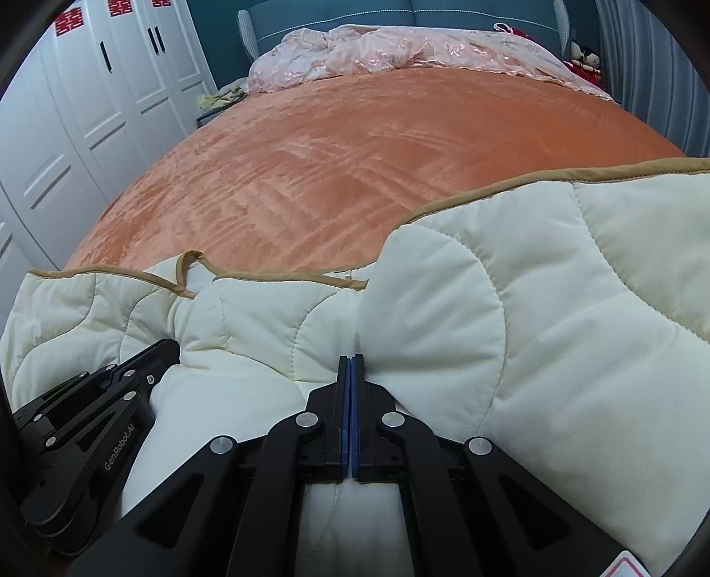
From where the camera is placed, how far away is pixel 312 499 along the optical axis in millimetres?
58

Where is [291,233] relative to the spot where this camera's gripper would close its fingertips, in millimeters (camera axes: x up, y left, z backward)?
(83, 48, -62)

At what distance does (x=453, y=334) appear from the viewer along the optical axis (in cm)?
8.1

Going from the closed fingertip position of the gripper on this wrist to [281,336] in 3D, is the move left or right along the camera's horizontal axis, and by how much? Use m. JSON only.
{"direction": "left", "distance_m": 0.034}

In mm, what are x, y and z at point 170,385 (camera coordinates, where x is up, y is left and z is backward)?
(-41, 88, -103)

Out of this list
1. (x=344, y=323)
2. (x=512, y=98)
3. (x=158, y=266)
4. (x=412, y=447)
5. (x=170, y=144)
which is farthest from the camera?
(x=170, y=144)

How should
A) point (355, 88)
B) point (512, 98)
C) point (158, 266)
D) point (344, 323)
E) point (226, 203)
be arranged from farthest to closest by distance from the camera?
point (355, 88), point (512, 98), point (226, 203), point (158, 266), point (344, 323)

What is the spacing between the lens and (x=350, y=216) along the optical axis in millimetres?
189

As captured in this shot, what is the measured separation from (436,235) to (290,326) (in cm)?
7.2

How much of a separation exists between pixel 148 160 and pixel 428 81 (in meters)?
1.381

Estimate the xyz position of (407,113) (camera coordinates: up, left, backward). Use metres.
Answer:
(0.272, -0.075, -0.334)

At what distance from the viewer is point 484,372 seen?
0.073 metres

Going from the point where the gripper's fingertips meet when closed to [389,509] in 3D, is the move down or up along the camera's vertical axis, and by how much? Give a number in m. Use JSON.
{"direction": "down", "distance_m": 0.019}

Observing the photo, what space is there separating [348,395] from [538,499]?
0.218ft

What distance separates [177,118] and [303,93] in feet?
3.738

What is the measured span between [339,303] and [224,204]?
20.6 centimetres

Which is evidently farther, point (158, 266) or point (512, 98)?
point (512, 98)

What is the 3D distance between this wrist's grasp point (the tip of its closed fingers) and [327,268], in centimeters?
6.5

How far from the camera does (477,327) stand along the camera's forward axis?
0.076 meters

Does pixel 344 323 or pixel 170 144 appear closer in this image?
pixel 344 323

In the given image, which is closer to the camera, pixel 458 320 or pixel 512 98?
pixel 458 320

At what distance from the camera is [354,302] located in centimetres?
12.2

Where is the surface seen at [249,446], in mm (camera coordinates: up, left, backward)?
(-41, 30, -65)

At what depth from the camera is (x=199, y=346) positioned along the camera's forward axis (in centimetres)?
12.1

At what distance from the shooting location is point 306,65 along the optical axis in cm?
83.8

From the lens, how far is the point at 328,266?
0.162 metres

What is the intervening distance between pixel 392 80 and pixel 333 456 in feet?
2.724
